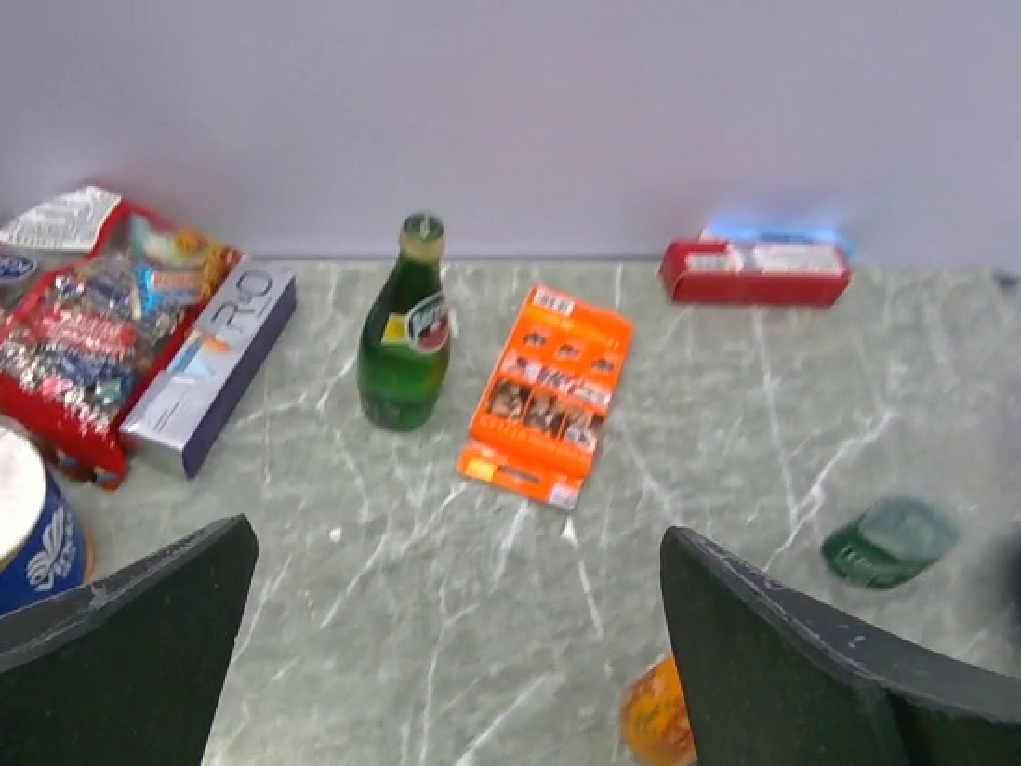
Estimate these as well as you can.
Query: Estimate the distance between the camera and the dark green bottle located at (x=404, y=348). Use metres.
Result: 0.499
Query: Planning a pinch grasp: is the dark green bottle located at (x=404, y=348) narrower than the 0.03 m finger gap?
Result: no
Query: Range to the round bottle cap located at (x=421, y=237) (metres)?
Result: 0.439
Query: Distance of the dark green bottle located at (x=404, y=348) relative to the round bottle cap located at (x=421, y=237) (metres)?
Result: 0.086
